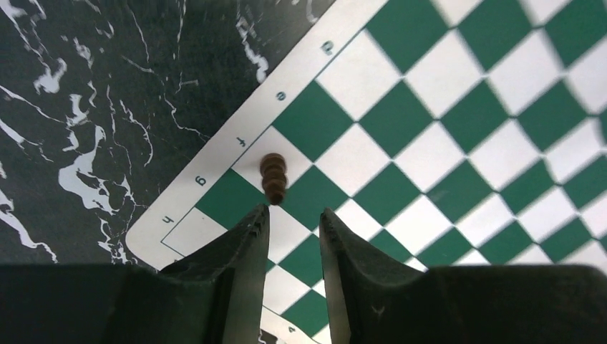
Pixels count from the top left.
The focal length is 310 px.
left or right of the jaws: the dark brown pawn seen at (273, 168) Left
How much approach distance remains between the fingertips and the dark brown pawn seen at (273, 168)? About 3.7 centimeters
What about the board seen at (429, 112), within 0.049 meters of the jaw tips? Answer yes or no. No
